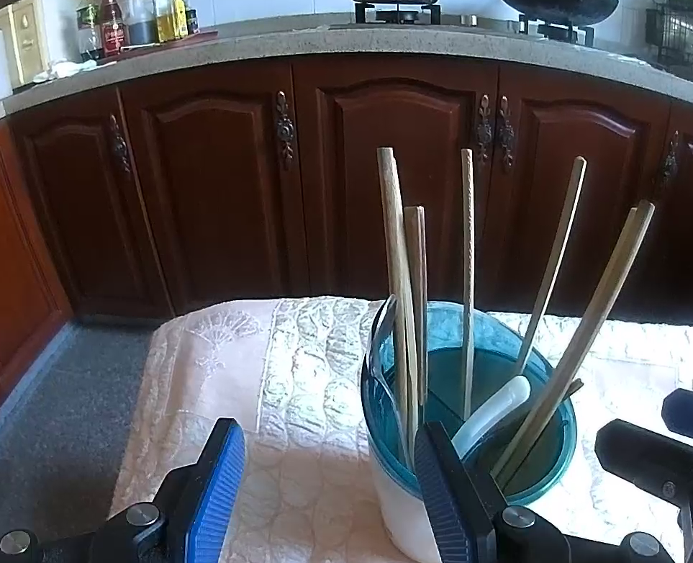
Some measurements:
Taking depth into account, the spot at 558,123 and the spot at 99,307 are 125.1 centimetres apart.
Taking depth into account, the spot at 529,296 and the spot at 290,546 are 84.4 centimetres apart.
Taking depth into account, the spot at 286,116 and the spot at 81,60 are 72.0 centimetres apart.
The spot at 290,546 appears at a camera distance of 24.6 centimetres.
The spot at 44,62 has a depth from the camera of 88.1 centimetres.
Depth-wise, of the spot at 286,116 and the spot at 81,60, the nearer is the spot at 286,116.
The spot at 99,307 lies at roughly 116.1 centimetres from the camera.
